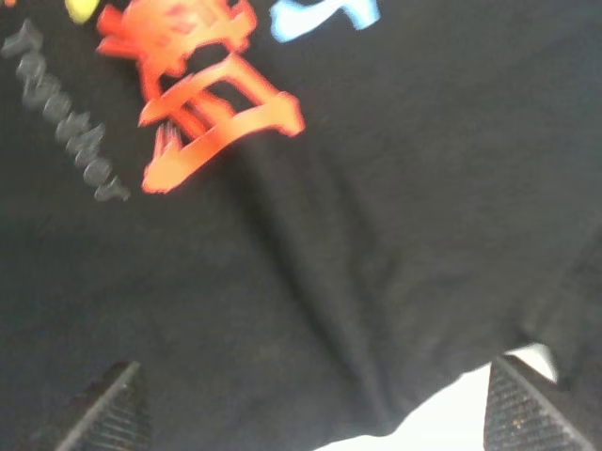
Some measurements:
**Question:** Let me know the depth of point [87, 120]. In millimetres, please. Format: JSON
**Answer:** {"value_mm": 200}

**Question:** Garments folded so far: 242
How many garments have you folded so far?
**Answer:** 242 garments

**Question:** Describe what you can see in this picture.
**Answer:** A dark, wrinkled cloth with a bright red-orange printed design and some grey lettering lies over a white surface, with the gripper's fingertips showing at the bottom corners.

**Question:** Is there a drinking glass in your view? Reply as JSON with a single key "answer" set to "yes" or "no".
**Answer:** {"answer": "no"}

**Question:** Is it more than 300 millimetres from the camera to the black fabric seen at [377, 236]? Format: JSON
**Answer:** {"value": false}

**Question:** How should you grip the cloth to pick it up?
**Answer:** Pinch a raised fold gently

